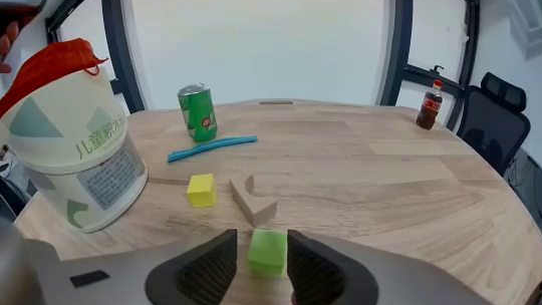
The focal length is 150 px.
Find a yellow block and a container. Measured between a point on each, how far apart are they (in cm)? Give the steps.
Yellow block: at (202, 189), depth ≈ 17.2 cm
Container: at (195, 99), depth ≈ 26.1 cm
Gap in the image plane ≈ 15.3 cm
Depth gap = 26.1 - 17.2 = 8.9 cm
Straight-line distance = √(gap in the image plane² + depth gap²) = √(15.3² + 8.9²) = 17.7 cm
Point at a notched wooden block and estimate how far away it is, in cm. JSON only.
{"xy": [258, 211], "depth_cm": 14.6}
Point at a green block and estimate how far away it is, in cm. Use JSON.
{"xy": [267, 251], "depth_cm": 11.1}
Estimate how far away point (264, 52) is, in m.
0.72
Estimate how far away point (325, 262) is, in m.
0.06
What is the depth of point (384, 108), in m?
0.47
